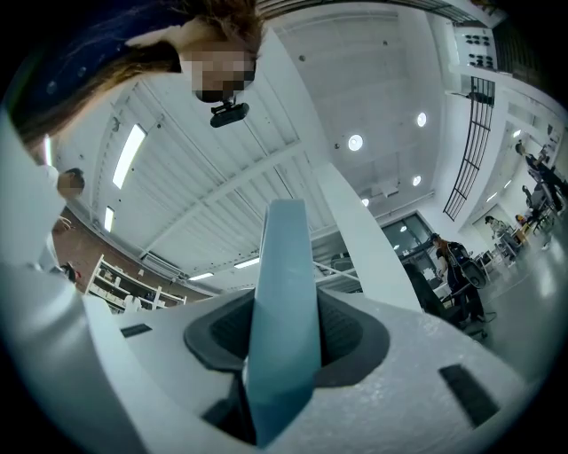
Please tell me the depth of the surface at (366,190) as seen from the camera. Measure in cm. 563 cm
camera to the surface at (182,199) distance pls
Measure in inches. 81 in
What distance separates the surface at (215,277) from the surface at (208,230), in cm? 295 cm
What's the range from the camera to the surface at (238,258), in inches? 144 in
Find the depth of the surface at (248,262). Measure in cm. 303 cm
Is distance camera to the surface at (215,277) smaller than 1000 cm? yes
